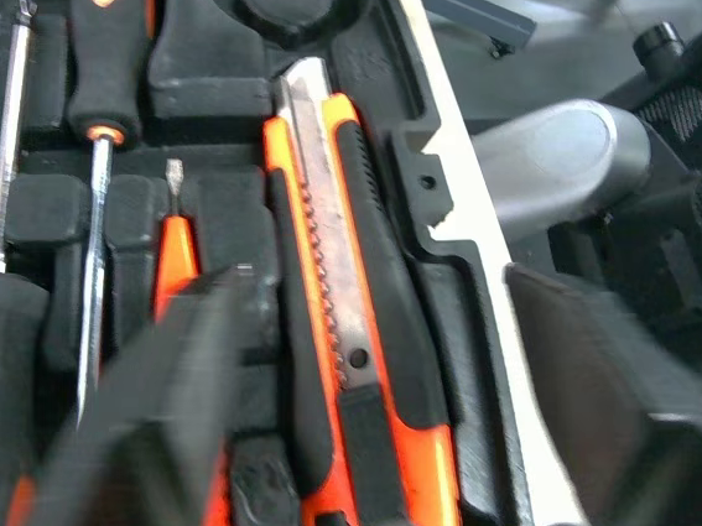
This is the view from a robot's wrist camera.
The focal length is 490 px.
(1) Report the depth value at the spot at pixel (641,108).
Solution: 525 millimetres
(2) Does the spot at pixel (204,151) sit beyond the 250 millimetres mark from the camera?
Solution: nope
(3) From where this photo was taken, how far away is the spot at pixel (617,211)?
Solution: 348 millimetres
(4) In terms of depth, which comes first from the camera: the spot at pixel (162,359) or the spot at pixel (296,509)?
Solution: the spot at pixel (162,359)
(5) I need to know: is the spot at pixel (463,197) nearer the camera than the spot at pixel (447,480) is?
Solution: nope
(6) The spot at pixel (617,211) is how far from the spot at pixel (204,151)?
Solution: 305 millimetres
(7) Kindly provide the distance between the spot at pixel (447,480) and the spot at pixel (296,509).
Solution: 35 millimetres
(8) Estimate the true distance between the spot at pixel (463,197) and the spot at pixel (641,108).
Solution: 468 millimetres
